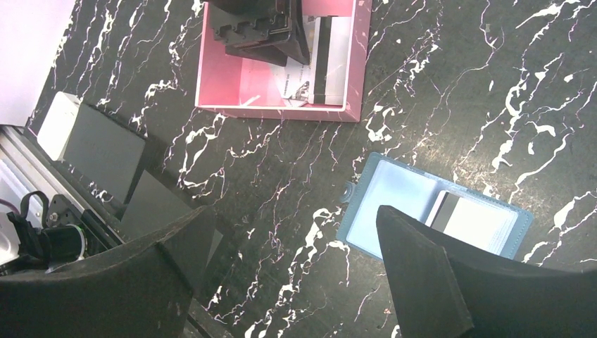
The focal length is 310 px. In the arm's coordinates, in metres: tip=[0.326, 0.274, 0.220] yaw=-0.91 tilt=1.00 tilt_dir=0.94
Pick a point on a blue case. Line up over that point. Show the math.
Blue case: pixel (396, 186)
Spot straight below the gripper: (365, 201)
Gap right in the picture ≈ 0.033 m
Gap up in the picture ≈ 0.015 m
Picture right, in the arm's axes = (cos(yaw), sin(yaw)) = (cos(-0.91), sin(-0.91)) = (0.614, -0.790)
Picture up, in the arm's axes = (-sin(yaw), cos(yaw)) = (0.790, 0.614)
Move = gap right × picture right + gap up × picture up = 0.033 × (0.614, -0.790) + 0.015 × (0.790, 0.614) = (0.032, -0.017) m
Target = tip + move = (0.326, 0.274) + (0.032, -0.017) = (0.358, 0.257) m
Distance to move = √(0.032² + (-0.017)²) = 0.036 m
Lined up already (within 0.02 m)? 0.036 ≥ 0.02, so no
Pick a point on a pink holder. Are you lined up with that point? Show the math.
Pink holder: pixel (237, 88)
Spot straight below the gripper: (365, 201)
Gap right in the picture ≈ -0.154 m
Gap up in the picture ≈ 0.140 m
Picture right, in the arm's axes = (cos(yaw), sin(yaw)) = (cos(-0.91), sin(-0.91)) = (0.614, -0.790)
Picture up, in the arm's axes = (-sin(yaw), cos(yaw)) = (0.790, 0.614)
Move = gap right × picture right + gap up × picture up = -0.154 × (0.614, -0.790) + 0.140 × (0.790, 0.614) = (0.016, 0.208) m
Target = tip + move = (0.326, 0.274) + (0.016, 0.208) = (0.342, 0.482) m
Distance to move = √(0.016² + 0.208²) = 0.209 m
Lined up (within 0.02 m)? 0.209 ≥ 0.02, so no
